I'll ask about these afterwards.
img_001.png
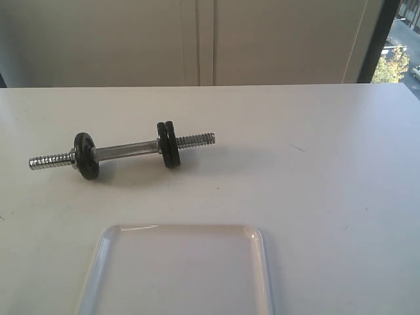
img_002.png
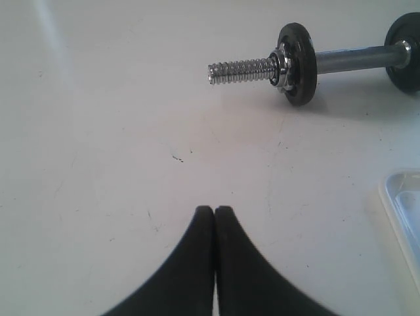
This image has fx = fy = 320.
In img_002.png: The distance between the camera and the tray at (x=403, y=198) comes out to 28.8cm.
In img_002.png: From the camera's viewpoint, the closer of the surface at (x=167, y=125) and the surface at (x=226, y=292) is the surface at (x=226, y=292).
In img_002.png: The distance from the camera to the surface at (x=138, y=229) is 27.3cm.
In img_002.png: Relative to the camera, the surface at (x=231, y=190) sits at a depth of 30.2cm.
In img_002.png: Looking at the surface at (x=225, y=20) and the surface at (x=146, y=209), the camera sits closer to the surface at (x=146, y=209).
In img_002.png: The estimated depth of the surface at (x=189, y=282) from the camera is 7.1cm.
